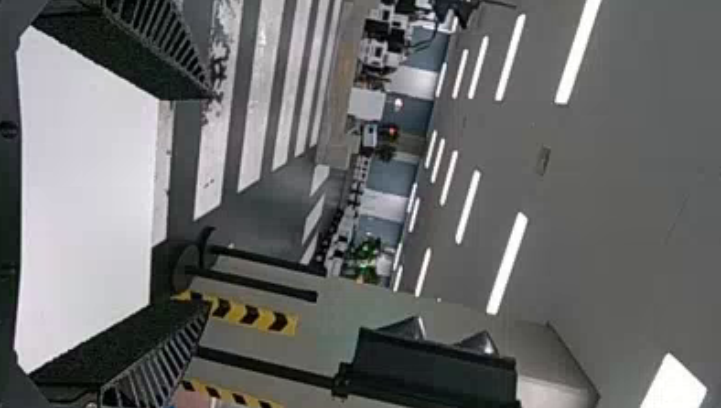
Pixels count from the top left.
[INFO] the point at 595,264 distance from lens: 273 centimeters
[INFO] depth of the point at 621,101: 285 centimeters
[INFO] spatial distance the point at 198,238 to the point at 352,330: 120 centimeters
[INFO] measured depth of the point at 352,330: 258 centimeters
